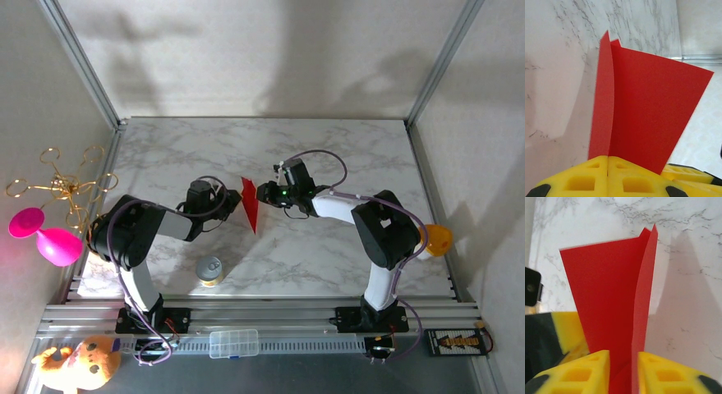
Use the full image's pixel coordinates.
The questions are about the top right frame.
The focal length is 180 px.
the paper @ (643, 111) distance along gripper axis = 26 mm
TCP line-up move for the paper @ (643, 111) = right: 21 mm, then up: 19 mm
